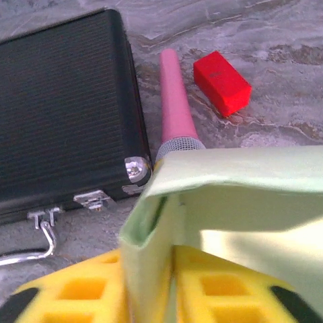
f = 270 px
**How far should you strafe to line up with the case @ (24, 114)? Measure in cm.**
Looks like 11.9 cm to the left.

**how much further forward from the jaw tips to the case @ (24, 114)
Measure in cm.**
The case @ (24, 114): 17.0 cm.

